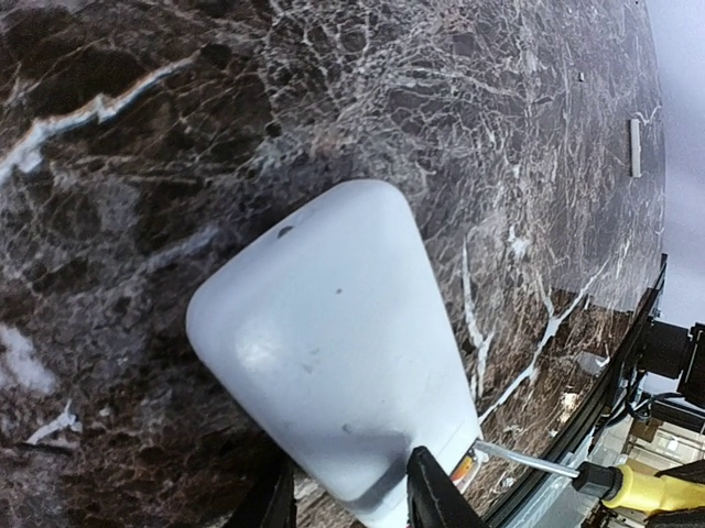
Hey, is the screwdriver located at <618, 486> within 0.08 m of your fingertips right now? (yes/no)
no
